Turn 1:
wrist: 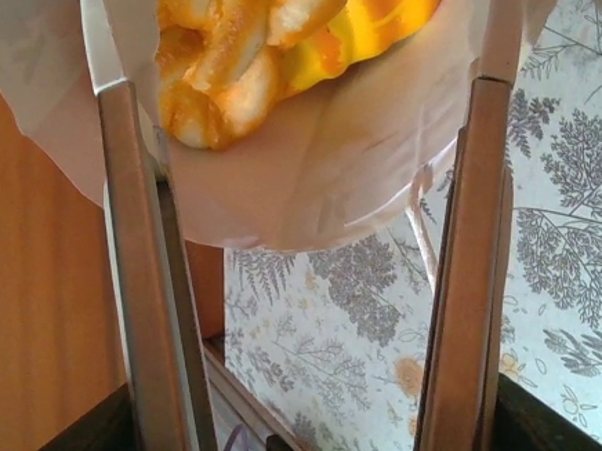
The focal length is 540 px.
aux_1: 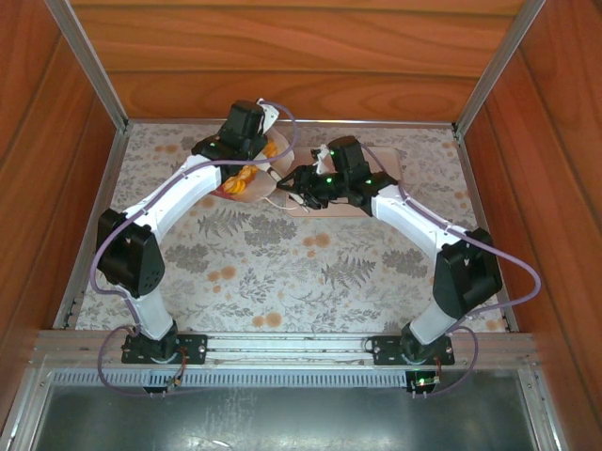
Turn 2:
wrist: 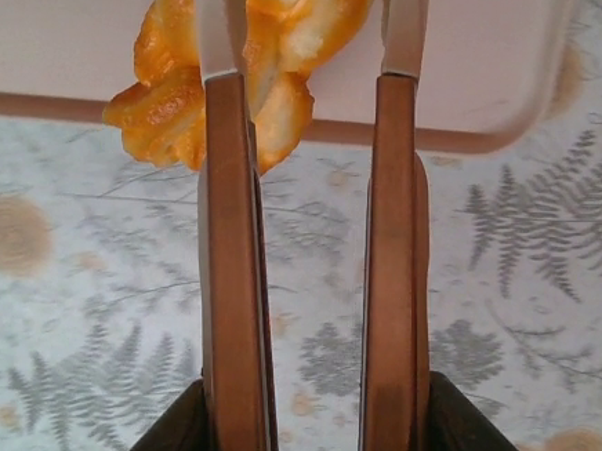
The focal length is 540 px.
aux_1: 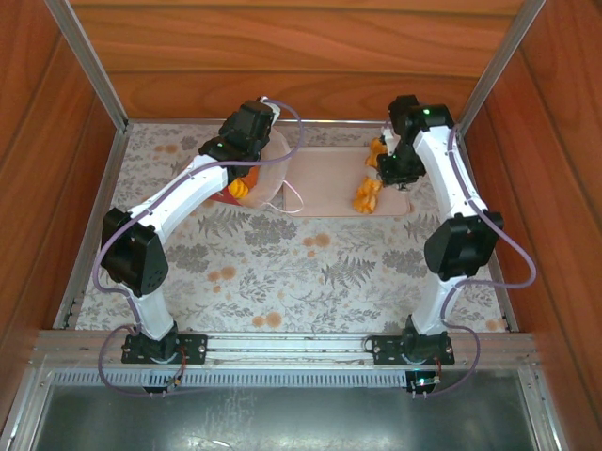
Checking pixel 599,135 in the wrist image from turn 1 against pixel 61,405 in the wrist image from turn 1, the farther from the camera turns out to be pixel 61,405 in the wrist image from turn 1.
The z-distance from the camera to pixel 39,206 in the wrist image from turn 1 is 61.4 cm.
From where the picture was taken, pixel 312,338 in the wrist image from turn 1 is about 50.2 cm away.
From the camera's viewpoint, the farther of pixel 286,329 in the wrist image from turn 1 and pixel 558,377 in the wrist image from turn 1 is pixel 286,329 in the wrist image from turn 1.
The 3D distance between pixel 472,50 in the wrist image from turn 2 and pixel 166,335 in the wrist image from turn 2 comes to 22.6 cm.
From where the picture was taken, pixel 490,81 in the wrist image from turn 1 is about 9.2 cm away.
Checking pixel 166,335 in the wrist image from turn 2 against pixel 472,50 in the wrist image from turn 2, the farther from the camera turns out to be pixel 166,335 in the wrist image from turn 2.
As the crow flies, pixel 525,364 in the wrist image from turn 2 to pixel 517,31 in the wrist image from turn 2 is 19.0 cm.
